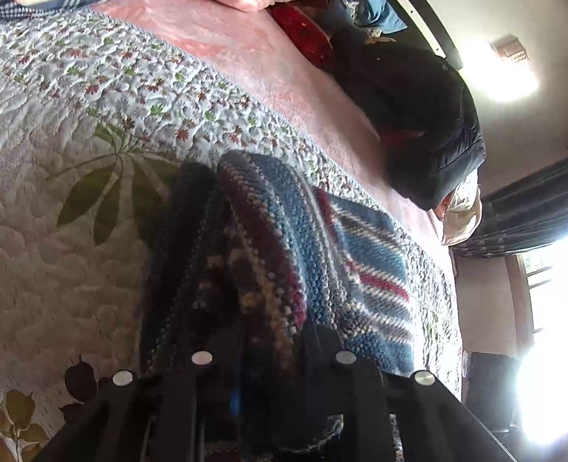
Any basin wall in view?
no
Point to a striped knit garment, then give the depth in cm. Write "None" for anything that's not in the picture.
<271, 256>, 11.1 centimeters
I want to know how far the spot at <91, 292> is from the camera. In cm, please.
about 13.1 centimeters
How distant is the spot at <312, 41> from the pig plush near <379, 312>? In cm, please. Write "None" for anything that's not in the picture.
None
